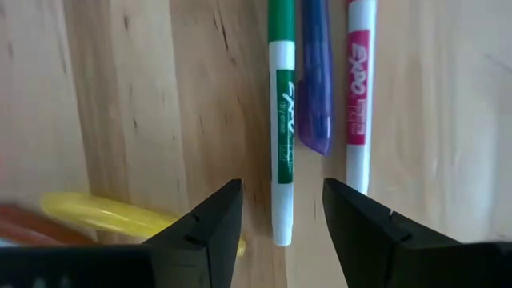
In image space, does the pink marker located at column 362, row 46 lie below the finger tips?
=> No.
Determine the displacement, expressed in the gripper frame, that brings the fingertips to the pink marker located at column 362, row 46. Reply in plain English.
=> Move 3.1 cm to the right, 5.6 cm up and 1.9 cm forward.
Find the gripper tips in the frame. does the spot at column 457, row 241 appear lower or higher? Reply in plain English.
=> In the frame, the spot at column 457, row 241 appears lower than the gripper tips.
